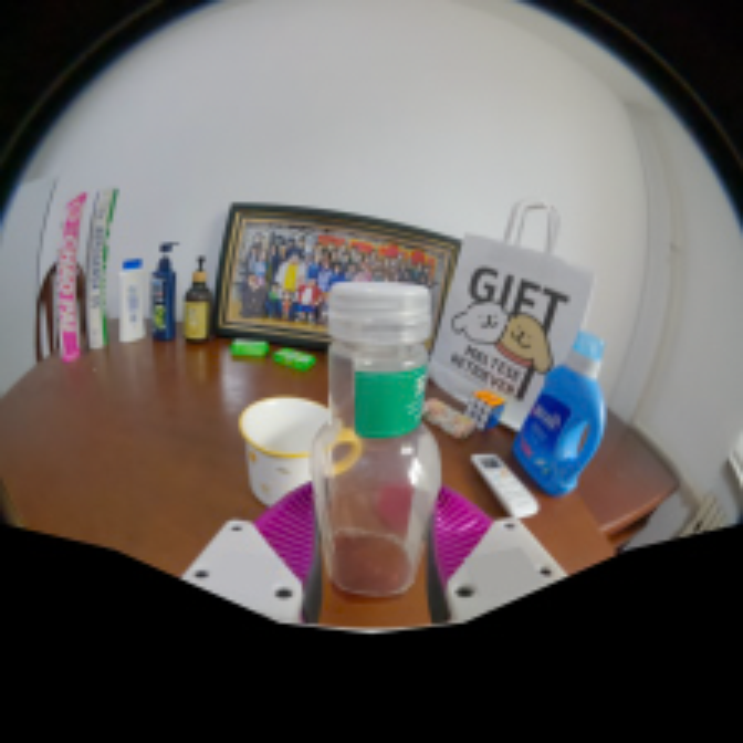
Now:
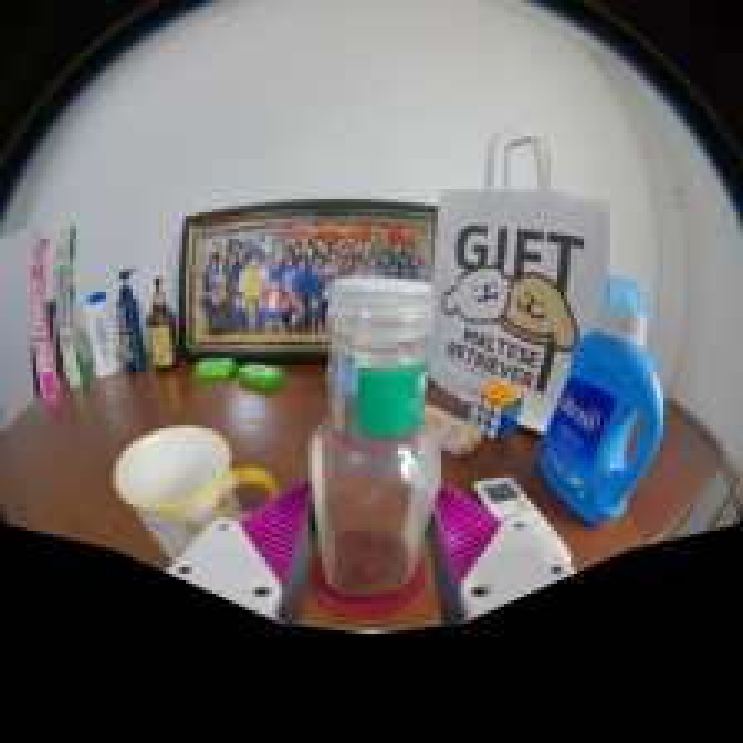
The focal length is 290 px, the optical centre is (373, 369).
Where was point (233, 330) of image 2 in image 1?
[266, 315]
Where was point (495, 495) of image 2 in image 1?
[486, 464]
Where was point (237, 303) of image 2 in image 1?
[273, 292]
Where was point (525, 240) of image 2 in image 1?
[525, 288]
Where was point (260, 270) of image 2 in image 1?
[299, 267]
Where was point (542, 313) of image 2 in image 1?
[528, 344]
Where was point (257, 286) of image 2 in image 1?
[294, 281]
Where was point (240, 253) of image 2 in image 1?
[281, 248]
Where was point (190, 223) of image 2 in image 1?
[236, 211]
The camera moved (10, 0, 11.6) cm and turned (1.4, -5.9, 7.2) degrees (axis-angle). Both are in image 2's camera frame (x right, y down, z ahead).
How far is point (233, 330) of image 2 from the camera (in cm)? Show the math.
Match in image 1: (266, 315)
Lens distortion: too large to triangulate
Depth ≈ 57.7 cm
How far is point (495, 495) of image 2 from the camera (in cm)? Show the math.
Match in image 1: (486, 464)
Lens distortion: too large to triangulate
Depth ≈ 24.6 cm
